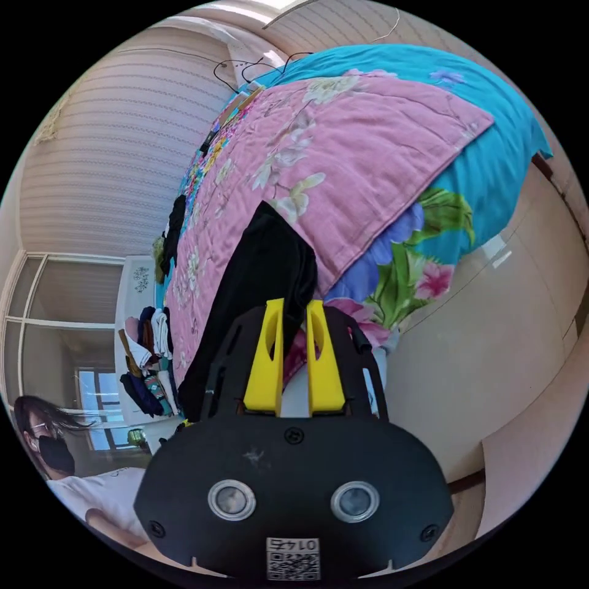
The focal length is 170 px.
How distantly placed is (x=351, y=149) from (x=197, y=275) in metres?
0.529

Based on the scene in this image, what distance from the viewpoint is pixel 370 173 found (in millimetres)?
138

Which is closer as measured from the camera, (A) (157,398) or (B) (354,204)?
(B) (354,204)

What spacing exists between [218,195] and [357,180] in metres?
0.471

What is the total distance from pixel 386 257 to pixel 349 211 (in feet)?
0.200

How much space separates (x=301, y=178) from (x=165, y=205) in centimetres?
185.5

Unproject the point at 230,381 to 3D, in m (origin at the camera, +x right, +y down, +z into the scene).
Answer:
(-0.028, 0.035, 0.065)

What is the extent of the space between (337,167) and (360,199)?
6.1 cm

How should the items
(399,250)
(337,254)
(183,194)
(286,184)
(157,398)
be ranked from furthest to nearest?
(183,194)
(157,398)
(286,184)
(337,254)
(399,250)

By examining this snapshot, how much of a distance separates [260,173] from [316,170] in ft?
0.544

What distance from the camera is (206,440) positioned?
4.0 cm

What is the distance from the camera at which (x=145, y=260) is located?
5.297ft

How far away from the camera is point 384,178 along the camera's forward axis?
12.8 cm

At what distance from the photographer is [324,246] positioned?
17.7cm

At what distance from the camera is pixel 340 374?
69mm

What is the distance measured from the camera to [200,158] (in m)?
0.790

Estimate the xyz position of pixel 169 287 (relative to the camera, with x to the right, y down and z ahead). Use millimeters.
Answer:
(-846, -82, 963)

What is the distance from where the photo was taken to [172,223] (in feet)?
2.983

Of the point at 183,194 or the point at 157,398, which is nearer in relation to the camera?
the point at 157,398

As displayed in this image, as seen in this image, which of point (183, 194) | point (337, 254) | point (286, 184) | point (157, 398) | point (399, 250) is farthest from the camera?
point (183, 194)

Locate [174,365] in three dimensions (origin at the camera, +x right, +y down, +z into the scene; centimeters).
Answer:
(-71.7, 39.3, 82.4)

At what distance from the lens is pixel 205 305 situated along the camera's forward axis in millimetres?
435
